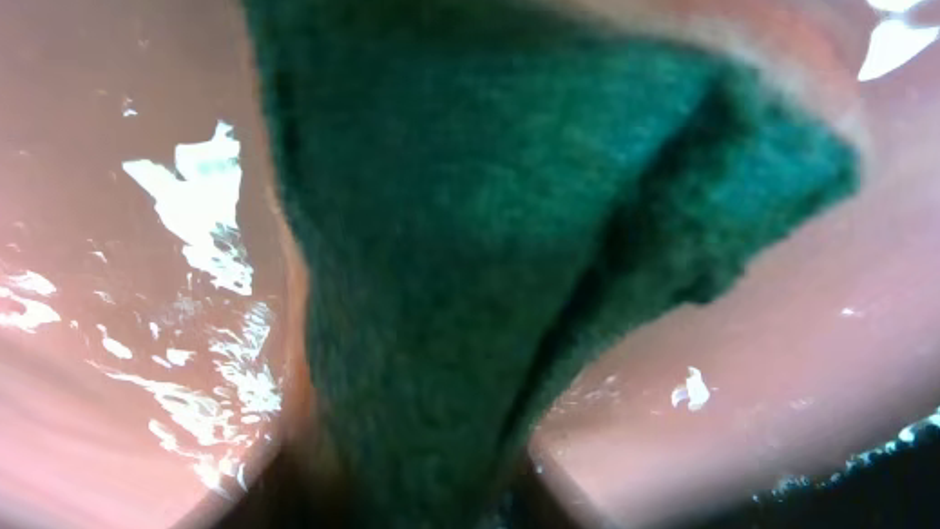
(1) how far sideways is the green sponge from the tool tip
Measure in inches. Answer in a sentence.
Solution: Relative to the jaws, the side-to-side position of the green sponge is 0.6 inches to the right.
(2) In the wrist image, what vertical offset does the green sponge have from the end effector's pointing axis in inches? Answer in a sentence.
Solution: In the end effector frame, the vertical misalignment between the approach axis and the green sponge is 2.0 inches up.
